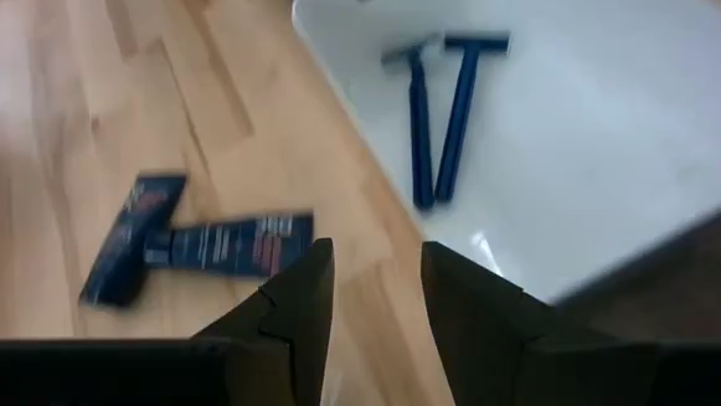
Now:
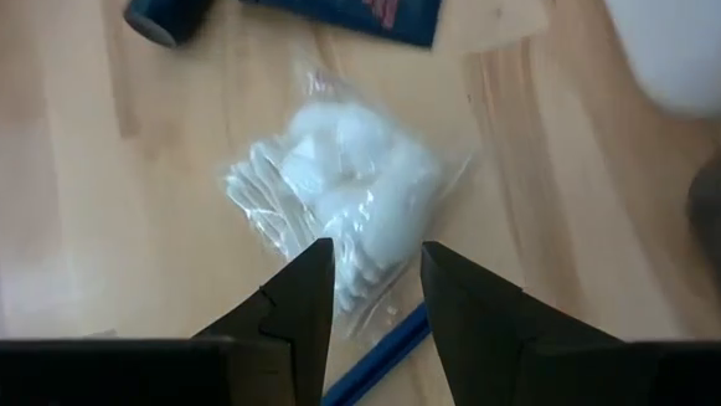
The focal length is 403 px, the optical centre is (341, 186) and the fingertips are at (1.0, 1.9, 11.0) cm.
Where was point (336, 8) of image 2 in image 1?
[235, 269]
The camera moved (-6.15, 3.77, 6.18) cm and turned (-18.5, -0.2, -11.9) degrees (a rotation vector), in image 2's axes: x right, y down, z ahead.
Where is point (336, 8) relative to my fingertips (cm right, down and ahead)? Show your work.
In image 1: (235, 269)
Lens distortion: small
Corrected for the turn = (235, 269) rotated by (18.5, 0.2, 11.9) degrees = (236, 115)
Shift in y = 115 - 8 = 107 px
Pixels from centre = 115 - 186 = -71 px
Depth = (focal length * move down - pixels from centre * move ahead) / shift = (403 * 3.77 - (-71) * 6.18) / 107 = (1519.31 - (-438.78)) / 107 = 1958.09 / 107 = 18.3 cm
Right of the camera = (x - centre x) * depth / focal length = (336 - 341) * 18.3 / 403 = -0.2 cm
Down from the camera = (y - centre y) * depth / focal length = (8 - 186) * 18.3 / 403 = -8.1 cm
Offset = (right, down, depth) - fingertips = (-0.2, -8.1, 18.3) - (1.0, 1.9, 11.0) = (-1.2, -10.0, 7.3) cm
Between the fingers? no
